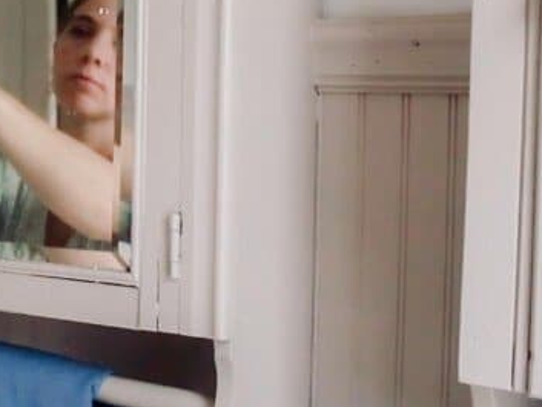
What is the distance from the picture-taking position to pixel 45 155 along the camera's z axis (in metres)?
0.89

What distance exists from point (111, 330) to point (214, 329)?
0.75 ft

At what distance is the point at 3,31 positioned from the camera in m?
0.91

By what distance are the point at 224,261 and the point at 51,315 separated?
5.8 inches

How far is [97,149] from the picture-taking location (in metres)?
0.86

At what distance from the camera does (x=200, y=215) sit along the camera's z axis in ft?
2.70

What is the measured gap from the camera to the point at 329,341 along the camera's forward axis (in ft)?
3.09

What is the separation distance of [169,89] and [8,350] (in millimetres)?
277

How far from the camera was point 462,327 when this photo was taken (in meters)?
0.75

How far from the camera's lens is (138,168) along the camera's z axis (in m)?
0.84

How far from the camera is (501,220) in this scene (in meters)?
0.73

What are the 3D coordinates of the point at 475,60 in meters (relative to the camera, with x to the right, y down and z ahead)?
(0.12, -0.08, 0.73)

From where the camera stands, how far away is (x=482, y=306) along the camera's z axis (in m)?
0.74

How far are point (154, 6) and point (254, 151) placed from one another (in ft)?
0.40

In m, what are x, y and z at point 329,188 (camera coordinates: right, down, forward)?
(0.04, -0.01, 0.93)

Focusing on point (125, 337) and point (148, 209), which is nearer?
point (148, 209)

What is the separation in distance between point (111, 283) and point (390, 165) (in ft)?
0.74

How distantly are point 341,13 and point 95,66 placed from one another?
0.20 m

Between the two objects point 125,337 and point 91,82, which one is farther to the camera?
point 125,337

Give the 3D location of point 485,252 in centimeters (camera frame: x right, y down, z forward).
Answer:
(12, 3, 73)
